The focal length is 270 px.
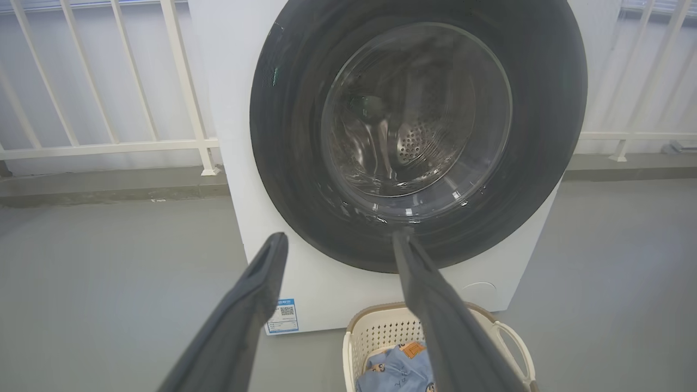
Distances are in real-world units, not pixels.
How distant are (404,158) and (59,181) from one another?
4.547ft

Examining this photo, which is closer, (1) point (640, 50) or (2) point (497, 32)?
(2) point (497, 32)

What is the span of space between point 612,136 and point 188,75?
1856mm

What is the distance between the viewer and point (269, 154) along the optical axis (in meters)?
0.372

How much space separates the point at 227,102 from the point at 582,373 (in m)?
0.806

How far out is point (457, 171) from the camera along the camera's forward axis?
1.579 ft

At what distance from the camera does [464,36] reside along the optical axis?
13.45 inches

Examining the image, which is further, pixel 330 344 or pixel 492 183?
pixel 330 344

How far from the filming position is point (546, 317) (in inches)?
25.11

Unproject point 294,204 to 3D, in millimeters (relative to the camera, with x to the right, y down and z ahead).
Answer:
(-78, 22, 413)

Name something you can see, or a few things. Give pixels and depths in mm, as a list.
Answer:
- white railing (109,147): 1012 mm

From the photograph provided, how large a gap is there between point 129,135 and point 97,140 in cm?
11.9

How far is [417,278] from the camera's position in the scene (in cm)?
8.4

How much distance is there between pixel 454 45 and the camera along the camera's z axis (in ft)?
1.173

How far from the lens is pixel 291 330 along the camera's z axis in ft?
1.922

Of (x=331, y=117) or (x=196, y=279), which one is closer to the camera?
(x=331, y=117)

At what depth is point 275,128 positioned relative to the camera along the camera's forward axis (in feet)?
1.175

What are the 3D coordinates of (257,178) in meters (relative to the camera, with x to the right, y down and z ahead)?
(-0.134, -0.017, 0.414)
